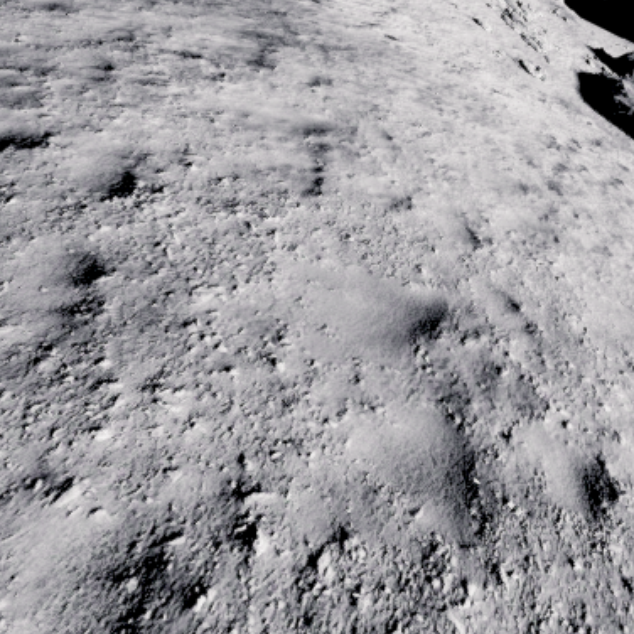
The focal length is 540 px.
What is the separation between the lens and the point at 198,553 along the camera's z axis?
2843 mm

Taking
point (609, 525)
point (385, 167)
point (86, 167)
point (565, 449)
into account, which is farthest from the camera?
point (385, 167)

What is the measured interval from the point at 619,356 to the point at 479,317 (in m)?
1.80

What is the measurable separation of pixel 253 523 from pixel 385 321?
2.26m

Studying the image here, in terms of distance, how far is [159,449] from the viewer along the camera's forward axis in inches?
127

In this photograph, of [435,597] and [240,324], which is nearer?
[435,597]

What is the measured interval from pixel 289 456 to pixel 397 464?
2.36ft

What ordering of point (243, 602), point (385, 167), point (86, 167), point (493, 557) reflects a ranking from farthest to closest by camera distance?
point (385, 167), point (86, 167), point (493, 557), point (243, 602)

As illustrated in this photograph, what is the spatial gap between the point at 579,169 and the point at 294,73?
27.2ft

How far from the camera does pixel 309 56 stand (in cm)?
1061

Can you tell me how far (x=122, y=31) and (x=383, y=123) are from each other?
4216 millimetres

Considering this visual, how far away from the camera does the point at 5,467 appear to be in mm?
2966

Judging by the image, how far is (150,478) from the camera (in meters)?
3.09

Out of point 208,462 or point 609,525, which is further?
point 609,525

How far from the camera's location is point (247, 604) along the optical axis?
2718 mm

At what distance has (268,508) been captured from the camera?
3122 mm

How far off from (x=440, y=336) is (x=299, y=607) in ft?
8.92

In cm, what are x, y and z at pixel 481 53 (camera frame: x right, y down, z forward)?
(766, -1225, 2321)

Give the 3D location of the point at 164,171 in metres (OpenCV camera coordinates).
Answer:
(-1.50, -1.51, 5.63)

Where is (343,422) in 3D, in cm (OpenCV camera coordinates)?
(21, 70, 375)

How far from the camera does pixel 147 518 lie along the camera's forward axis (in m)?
2.92

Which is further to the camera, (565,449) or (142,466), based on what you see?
(565,449)

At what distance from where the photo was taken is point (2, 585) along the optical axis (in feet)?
8.43
